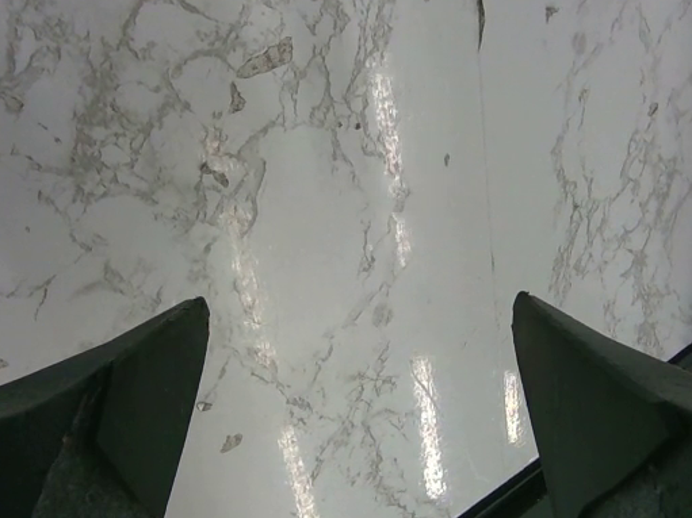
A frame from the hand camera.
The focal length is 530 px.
Could you estimate how far pixel [522, 271] is from the camera? Round it.
Roughly 32 cm.
Could you estimate how far pixel [679, 429] is from the camera? Round it.
Roughly 7 cm.
Could you estimate how far pixel [102, 66] is from the camera? Round it.
Roughly 18 cm.
Could you estimate how far pixel [192, 434] is from the camera? Round it.
Roughly 23 cm.
Could you estimate how far pixel [341, 68] is from the camera? Round it.
Roughly 22 cm.
